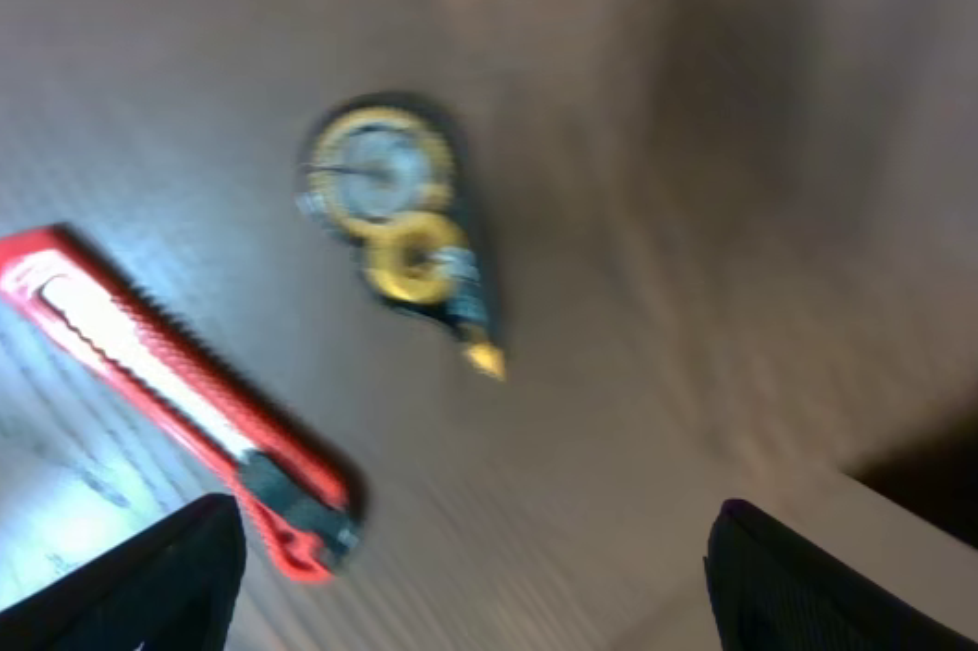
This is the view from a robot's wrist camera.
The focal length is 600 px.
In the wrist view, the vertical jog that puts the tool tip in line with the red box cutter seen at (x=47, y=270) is 0.7 cm up.
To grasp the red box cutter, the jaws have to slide left.
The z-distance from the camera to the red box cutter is 17.9 cm.
